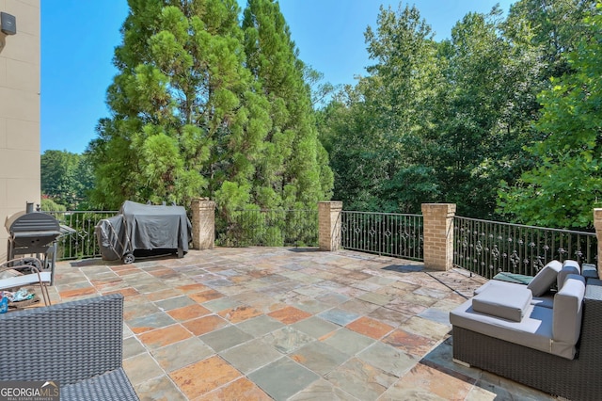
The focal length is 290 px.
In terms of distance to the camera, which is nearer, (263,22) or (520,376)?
(520,376)

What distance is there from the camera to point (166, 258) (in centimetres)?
614

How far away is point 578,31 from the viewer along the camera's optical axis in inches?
393

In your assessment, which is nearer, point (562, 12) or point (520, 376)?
point (520, 376)

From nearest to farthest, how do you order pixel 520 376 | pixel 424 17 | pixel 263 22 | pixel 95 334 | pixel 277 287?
pixel 95 334
pixel 520 376
pixel 277 287
pixel 263 22
pixel 424 17

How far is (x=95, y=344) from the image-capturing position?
55.7 inches

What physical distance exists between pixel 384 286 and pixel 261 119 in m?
6.81

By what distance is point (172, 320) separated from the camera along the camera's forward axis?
304 cm

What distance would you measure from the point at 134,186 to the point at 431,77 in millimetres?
12084

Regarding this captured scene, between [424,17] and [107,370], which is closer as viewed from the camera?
[107,370]

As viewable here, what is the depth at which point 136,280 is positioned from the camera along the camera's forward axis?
4.52 m

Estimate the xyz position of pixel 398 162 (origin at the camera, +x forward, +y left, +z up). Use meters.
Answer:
(12.32, -4.14, 1.62)

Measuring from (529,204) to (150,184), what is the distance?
10.3m

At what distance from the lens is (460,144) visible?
36.1ft

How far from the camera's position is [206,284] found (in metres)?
4.28

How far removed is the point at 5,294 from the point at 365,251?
600 centimetres

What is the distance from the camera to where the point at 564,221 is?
757 centimetres

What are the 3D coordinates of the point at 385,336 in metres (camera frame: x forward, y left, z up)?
(2.70, -0.79, -1.27)

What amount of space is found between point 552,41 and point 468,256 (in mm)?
11308

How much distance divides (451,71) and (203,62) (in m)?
10.0

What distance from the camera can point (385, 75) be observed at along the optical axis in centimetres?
1267

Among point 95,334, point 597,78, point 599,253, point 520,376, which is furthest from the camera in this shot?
point 597,78

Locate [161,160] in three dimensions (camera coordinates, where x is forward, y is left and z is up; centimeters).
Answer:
(729, 352, 101)
